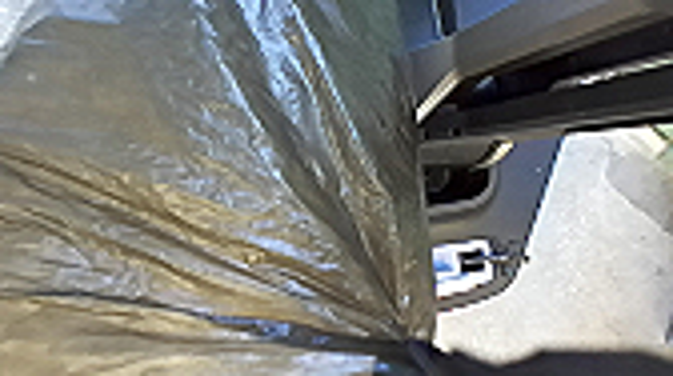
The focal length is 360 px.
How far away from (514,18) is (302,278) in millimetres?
211

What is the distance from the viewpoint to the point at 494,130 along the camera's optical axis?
25.4 cm

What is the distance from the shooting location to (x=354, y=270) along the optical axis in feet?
0.413

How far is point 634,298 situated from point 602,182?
1.498 ft

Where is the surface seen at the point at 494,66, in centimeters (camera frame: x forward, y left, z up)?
(24.8, -10.8, 8.4)

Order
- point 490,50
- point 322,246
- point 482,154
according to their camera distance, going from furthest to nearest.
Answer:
point 482,154 → point 490,50 → point 322,246

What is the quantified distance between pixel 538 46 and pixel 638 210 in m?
1.410

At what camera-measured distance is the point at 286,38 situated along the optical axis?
0.467 feet

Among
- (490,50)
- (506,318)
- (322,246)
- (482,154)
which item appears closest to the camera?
(322,246)

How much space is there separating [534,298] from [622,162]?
56.3 cm

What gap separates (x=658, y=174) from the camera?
4.238 feet

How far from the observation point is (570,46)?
21.0 cm

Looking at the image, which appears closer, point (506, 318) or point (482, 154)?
point (482, 154)

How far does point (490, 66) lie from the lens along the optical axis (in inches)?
9.85

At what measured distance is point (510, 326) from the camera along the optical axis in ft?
3.559

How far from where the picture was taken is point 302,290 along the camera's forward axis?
0.121 meters

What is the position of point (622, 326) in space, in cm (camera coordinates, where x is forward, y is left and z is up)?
(126.3, -99.9, -48.2)

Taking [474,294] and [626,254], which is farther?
[626,254]

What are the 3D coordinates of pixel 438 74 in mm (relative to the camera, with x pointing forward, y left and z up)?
(285, -80, 90)

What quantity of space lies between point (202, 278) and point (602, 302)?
149.0 centimetres

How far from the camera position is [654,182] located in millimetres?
1287

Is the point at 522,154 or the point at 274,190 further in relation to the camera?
the point at 522,154
